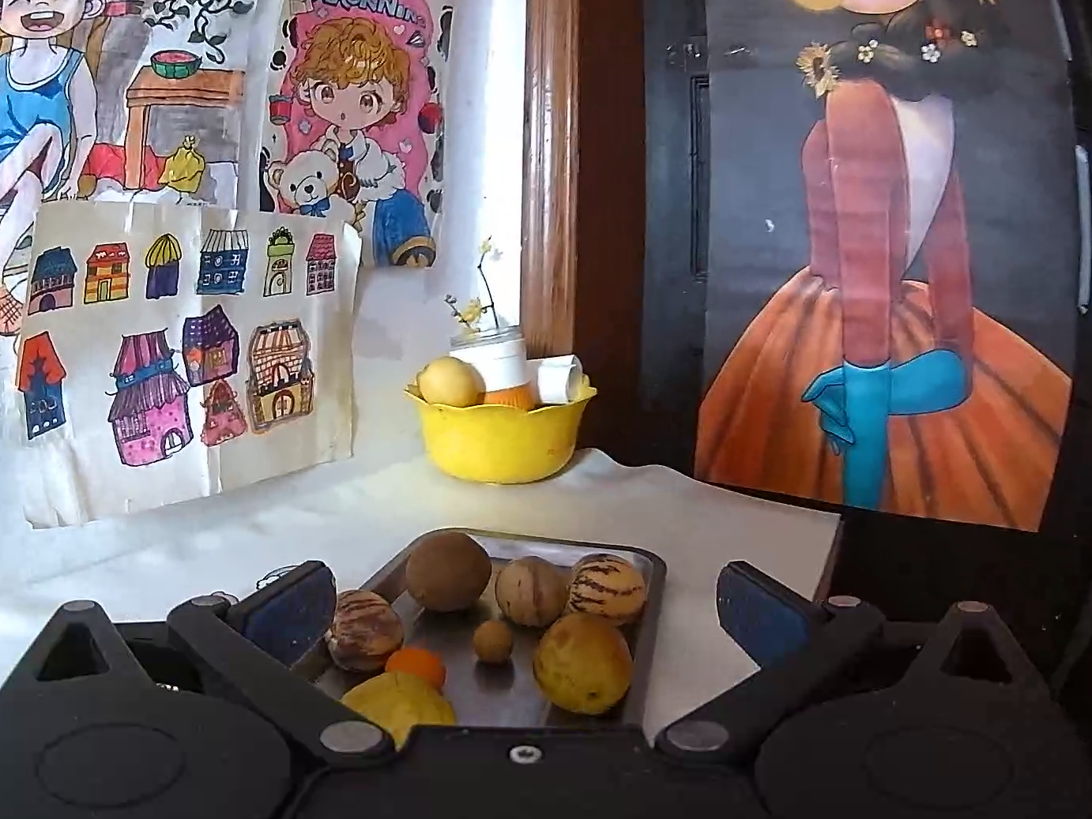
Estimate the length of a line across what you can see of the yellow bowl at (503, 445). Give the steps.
Real size ≈ 16.6 cm
Opposite edges: (423, 437), (577, 430)
Apparent size = sqrt((577 - 423)^2 + (437 - 430)^2) = 154 px
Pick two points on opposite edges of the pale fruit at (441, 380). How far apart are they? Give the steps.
Real size ≈ 6.6 cm
Opposite edges: (417, 377), (482, 385)
Apparent size = sqrt((482 - 417)^2 + (385 - 377)^2) = 65 px
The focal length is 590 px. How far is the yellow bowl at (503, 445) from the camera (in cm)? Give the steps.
Depth = focal length * real size / apparent size = 590 * 16.6 / 154 = 63.6 cm
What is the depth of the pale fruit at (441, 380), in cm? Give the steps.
Depth = focal length * real size / apparent size = 590 * 6.6 / 65 = 59.9 cm
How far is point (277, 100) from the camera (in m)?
0.485
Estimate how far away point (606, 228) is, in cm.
77.7
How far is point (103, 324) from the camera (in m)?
0.390
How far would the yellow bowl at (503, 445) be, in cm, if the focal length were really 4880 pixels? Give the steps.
Depth = focal length * real size / apparent size = 4880 * 16.6 / 154 = 526.0 cm
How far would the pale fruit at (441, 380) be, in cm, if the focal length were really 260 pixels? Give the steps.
Depth = focal length * real size / apparent size = 260 * 6.6 / 65 = 26.4 cm
